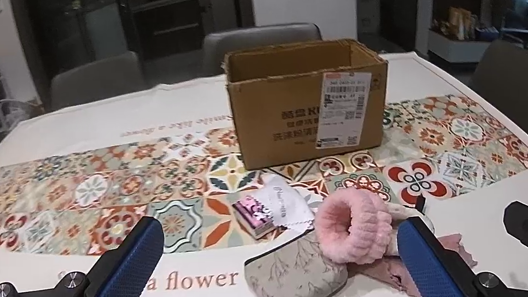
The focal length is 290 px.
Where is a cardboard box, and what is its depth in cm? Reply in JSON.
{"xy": [277, 84], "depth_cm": 39.0}
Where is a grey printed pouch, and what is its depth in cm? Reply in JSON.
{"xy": [292, 278], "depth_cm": 27.5}
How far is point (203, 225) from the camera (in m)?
0.379
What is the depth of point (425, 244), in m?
0.090
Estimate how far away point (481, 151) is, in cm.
44.1
